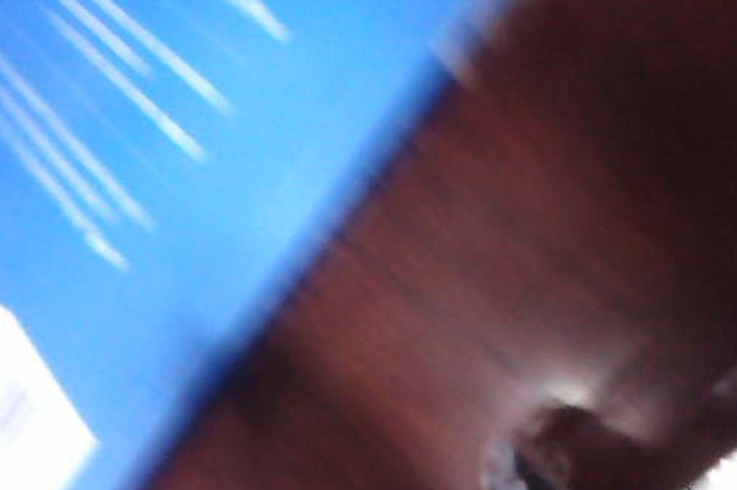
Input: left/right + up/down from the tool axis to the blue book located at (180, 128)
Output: left 2.0 centimetres, up 1.1 centimetres
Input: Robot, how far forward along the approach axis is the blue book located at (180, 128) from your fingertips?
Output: 9.0 centimetres
